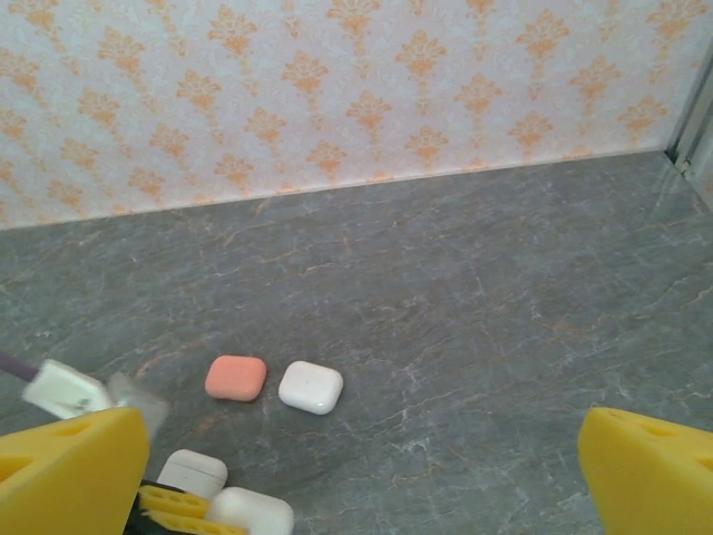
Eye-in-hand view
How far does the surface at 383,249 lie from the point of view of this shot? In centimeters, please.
54.1 centimeters
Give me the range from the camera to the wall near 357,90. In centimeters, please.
55.6 centimeters
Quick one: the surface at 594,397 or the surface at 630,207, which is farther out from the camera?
The surface at 630,207
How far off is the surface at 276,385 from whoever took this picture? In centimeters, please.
44.1 centimeters
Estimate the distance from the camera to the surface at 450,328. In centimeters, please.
45.1 centimeters
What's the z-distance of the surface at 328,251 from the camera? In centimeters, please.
55.4 centimeters
